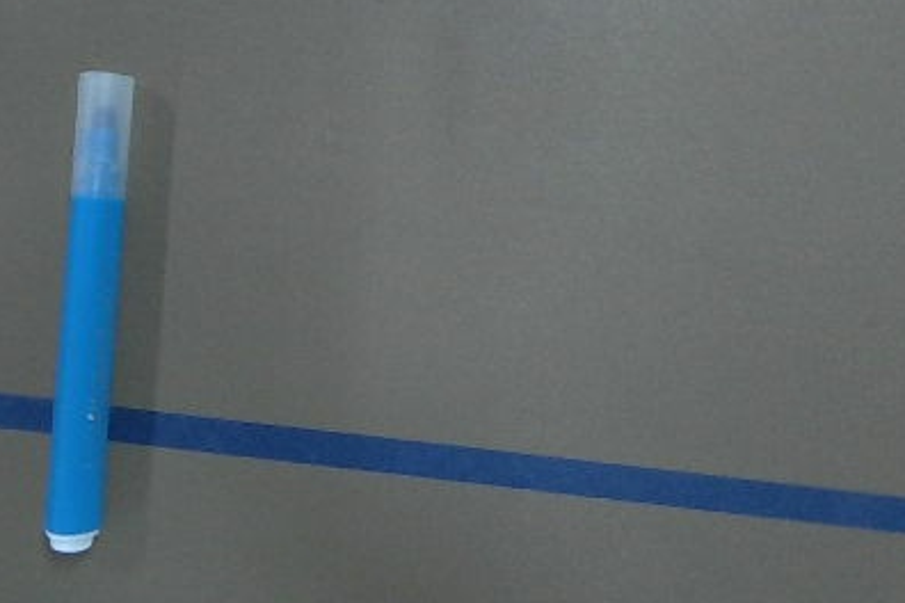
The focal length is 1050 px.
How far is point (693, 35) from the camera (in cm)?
30.3
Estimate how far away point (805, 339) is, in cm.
29.8
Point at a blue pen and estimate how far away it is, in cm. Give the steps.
Position in the image: (106, 94)
Edge pixels: (72, 552), (105, 74)
Size in pixels = √((105 − 72)² + (552 − 74)²) = 479 px
Physical size ≈ 13.3 cm
Distance from the camera = focal length × physical size ÷ size in pixels = 1050 × 13.3 ÷ 479 = 29.2 cm
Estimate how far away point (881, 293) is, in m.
0.298
